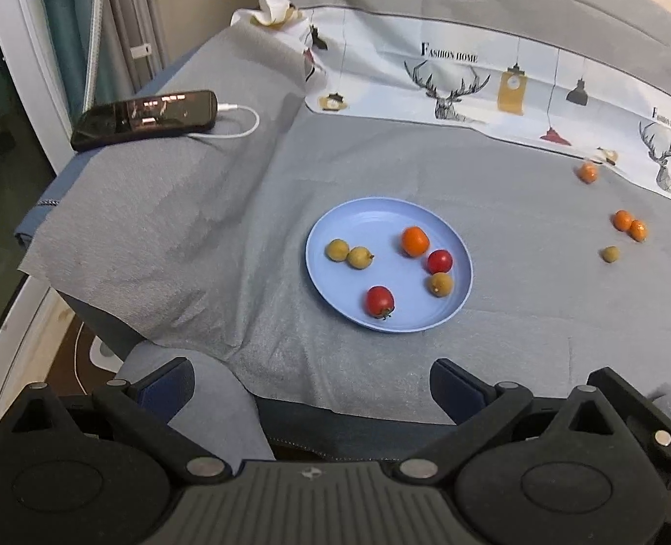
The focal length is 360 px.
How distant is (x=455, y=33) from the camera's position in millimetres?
595

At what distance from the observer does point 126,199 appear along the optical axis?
0.890 ft

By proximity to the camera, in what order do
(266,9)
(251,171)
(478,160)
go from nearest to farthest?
(251,171), (266,9), (478,160)

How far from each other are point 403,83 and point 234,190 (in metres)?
0.506

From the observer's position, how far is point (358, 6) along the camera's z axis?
0.579 meters

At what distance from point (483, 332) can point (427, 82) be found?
55.8 centimetres

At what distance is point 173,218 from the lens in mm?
293

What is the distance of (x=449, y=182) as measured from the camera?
1.785 ft

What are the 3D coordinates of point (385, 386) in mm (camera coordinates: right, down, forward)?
(52, 115, 352)

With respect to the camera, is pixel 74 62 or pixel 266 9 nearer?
pixel 266 9

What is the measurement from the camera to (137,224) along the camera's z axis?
0.266 m

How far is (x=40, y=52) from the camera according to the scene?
1.917 ft

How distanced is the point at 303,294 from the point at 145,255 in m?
0.179

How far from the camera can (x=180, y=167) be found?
31.2 centimetres

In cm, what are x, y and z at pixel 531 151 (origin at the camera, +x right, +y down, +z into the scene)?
(39.1, -23.7, 61.5)

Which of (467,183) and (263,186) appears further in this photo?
(467,183)

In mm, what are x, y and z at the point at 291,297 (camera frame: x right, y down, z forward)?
(-48, 27, 391)

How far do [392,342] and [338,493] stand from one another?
33.0cm

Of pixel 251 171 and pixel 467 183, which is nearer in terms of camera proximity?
pixel 251 171

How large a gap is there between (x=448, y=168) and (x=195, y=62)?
421 millimetres

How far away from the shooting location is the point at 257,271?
0.419 meters

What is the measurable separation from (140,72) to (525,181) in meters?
0.885

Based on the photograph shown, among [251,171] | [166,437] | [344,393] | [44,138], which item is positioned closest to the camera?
[166,437]
